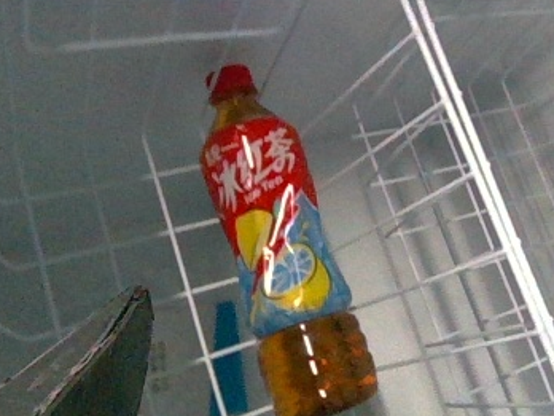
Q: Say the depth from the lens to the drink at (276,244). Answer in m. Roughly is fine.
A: The camera is 0.37m from the drink at (276,244).
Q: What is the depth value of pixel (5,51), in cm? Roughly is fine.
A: 31cm.
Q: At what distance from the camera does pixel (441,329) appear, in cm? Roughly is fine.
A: 58cm from the camera.
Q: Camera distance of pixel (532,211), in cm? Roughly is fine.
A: Depth: 59cm.
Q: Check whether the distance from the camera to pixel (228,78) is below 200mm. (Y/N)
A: N
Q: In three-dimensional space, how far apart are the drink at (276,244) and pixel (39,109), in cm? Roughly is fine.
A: Roughly 15cm in a straight line.
